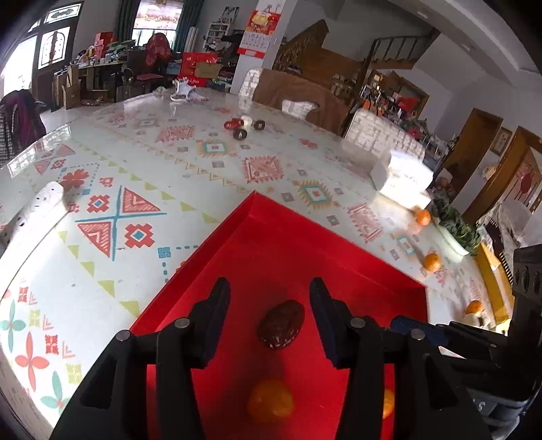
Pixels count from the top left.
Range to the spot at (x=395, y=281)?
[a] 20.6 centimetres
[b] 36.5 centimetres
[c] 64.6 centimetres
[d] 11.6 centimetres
[a] 20.6 centimetres
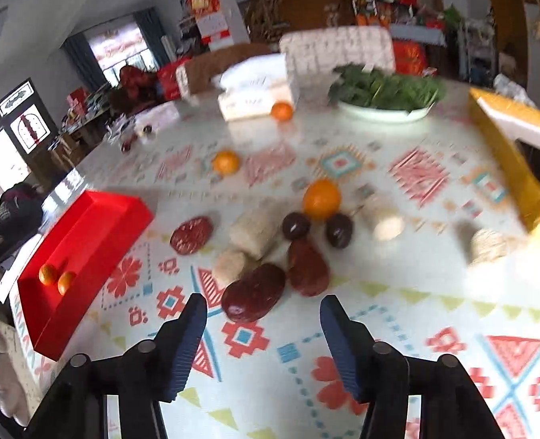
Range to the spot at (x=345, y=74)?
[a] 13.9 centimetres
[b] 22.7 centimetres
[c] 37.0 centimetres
[c] 37.0 centimetres
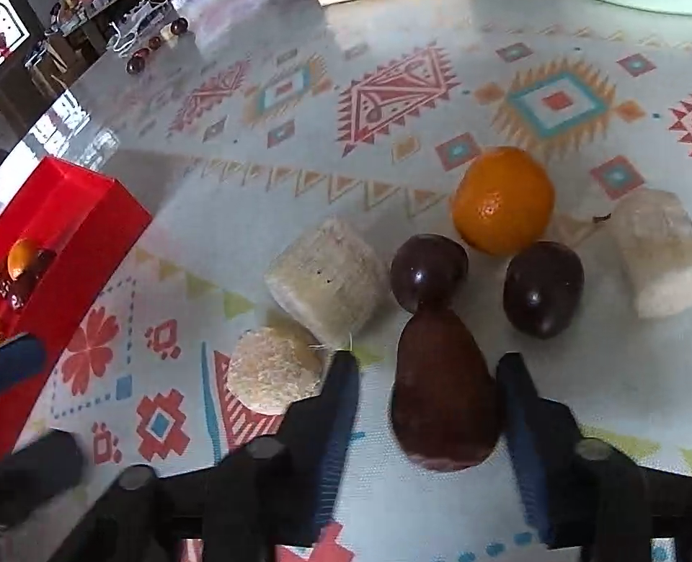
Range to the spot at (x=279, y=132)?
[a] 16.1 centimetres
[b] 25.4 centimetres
[b] 25.4 centimetres
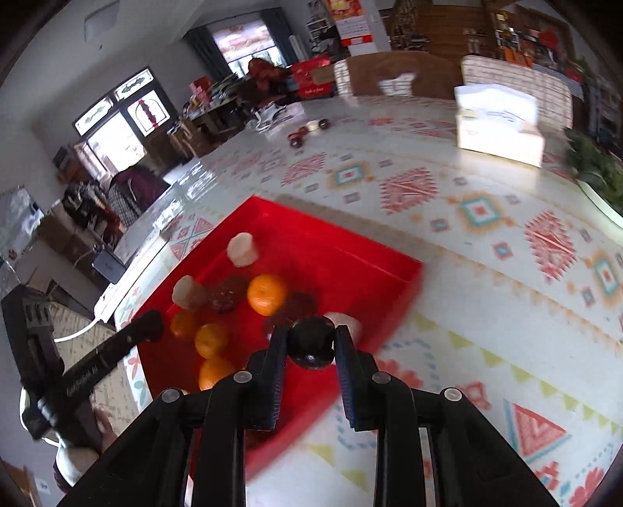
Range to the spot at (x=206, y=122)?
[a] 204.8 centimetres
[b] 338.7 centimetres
[b] 338.7 centimetres
